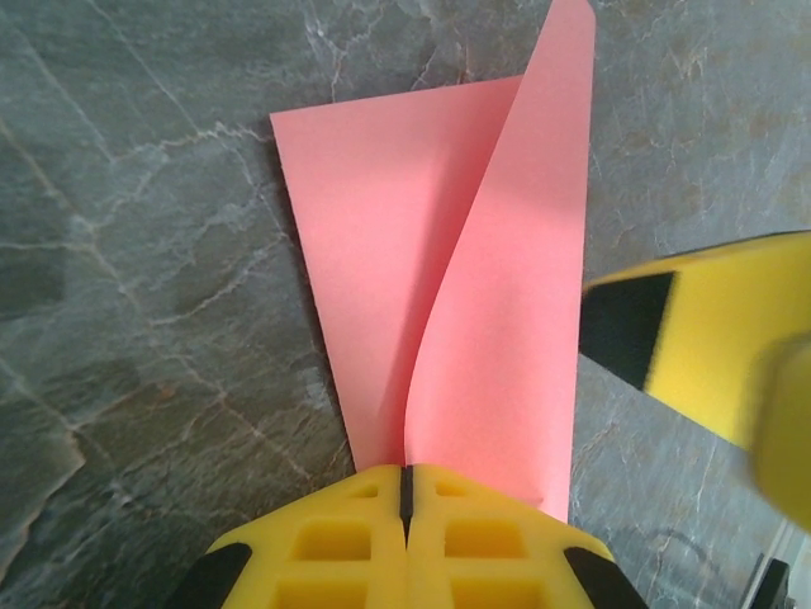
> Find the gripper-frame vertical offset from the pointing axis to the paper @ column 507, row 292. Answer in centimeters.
2.9 up
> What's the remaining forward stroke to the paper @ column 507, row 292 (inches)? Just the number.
1.0
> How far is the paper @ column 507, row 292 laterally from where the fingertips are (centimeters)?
2.1 to the right
